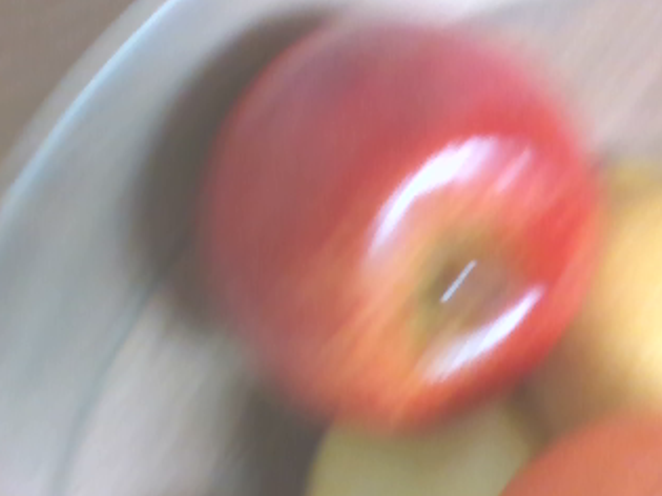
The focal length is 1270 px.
The range from the camera to the red apple seen at (400, 223) is 22.0 centimeters.
The real-world width of the red apple seen at (400, 223) is close to 7.5 centimeters.
